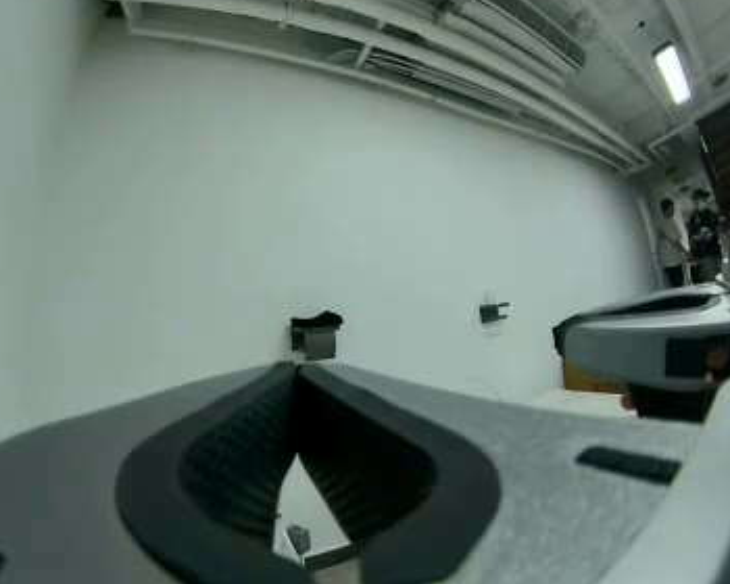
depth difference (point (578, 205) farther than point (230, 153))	168 cm.
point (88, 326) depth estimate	89 cm.
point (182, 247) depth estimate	110 cm.
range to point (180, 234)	110 cm.
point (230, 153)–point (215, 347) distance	86 cm.
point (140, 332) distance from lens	100 cm.
